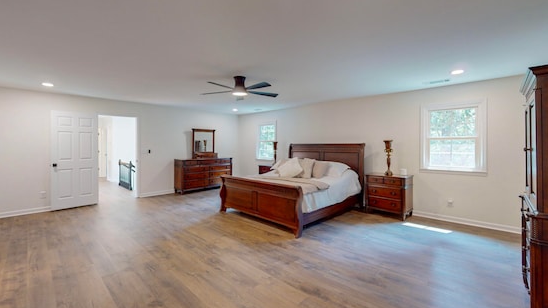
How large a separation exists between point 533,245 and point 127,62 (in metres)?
4.30

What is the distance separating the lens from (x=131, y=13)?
1989 mm

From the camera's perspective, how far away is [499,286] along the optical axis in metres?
2.58

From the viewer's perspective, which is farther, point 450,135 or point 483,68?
point 450,135

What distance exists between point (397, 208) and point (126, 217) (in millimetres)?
4950

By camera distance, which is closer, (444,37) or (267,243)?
(444,37)

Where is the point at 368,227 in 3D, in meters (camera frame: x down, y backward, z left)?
(1.20, -4.29, -1.55)

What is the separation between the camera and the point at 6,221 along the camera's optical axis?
446 centimetres

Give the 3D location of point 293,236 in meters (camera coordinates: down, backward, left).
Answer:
(1.22, -3.88, -0.29)

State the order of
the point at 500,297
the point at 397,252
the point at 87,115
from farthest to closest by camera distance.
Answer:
the point at 87,115 → the point at 397,252 → the point at 500,297

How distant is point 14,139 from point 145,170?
250 centimetres

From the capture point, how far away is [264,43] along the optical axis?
2.59 meters

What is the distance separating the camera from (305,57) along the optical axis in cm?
303

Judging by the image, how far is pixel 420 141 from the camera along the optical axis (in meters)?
4.89

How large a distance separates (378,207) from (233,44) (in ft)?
13.1

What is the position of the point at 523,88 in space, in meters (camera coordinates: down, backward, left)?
(-0.59, -2.31, -2.22)

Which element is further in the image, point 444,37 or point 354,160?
point 354,160

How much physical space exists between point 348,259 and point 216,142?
590cm

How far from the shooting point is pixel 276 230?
414 centimetres

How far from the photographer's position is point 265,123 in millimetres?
7849

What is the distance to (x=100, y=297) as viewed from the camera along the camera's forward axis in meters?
2.33

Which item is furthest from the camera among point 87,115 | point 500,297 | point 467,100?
point 87,115

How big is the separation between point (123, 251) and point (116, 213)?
2060mm
